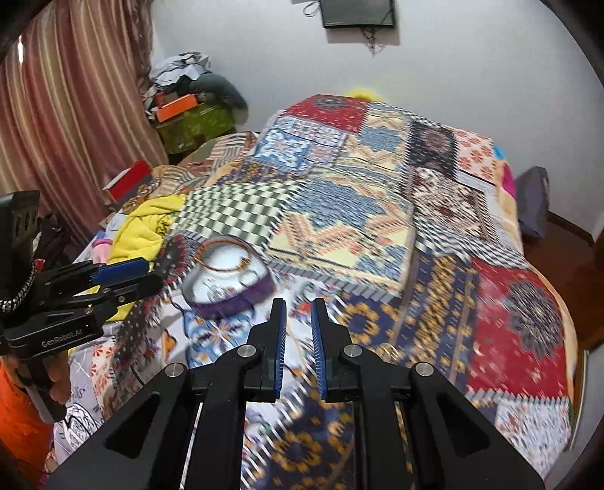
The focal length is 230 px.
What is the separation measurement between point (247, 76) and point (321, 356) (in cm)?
181.0

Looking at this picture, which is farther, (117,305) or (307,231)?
(307,231)

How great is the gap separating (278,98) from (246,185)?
4.532 feet

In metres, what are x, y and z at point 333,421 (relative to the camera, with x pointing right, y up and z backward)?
(0.036, -0.155, -0.166)

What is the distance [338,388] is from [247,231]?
0.28 meters

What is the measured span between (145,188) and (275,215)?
847 millimetres

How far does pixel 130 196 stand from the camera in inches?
38.14

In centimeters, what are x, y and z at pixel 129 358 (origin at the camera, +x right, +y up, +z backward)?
(-21.9, -14.5, -22.7)

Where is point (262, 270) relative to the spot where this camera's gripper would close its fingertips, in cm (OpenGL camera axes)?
(-3.5, 1.4, -11.6)

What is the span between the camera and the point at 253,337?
0.298ft

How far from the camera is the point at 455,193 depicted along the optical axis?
0.45 m

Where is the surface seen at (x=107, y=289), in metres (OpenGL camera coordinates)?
(-0.132, -0.028, -0.124)

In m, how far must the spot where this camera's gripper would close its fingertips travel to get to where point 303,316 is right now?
0.12

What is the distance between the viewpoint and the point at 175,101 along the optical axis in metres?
1.16

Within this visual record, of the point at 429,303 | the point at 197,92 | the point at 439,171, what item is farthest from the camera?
the point at 197,92

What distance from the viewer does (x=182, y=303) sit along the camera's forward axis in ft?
0.85

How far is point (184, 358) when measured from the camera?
20.6 centimetres

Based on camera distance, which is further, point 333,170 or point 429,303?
point 333,170

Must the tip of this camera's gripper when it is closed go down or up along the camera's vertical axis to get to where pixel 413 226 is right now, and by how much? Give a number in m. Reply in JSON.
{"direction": "up", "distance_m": 0.067}

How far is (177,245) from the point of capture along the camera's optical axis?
0.33 meters

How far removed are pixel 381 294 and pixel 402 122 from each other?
0.60 meters

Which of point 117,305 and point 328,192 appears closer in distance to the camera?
point 117,305

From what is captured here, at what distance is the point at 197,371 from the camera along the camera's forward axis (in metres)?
0.07

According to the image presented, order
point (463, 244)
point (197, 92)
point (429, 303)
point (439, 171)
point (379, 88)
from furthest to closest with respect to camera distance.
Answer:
point (197, 92)
point (379, 88)
point (439, 171)
point (463, 244)
point (429, 303)

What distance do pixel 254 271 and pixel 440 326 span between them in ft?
0.69

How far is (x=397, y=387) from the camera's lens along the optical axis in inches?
2.43

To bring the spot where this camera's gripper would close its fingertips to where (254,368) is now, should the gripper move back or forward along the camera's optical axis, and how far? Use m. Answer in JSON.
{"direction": "back", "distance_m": 0.056}
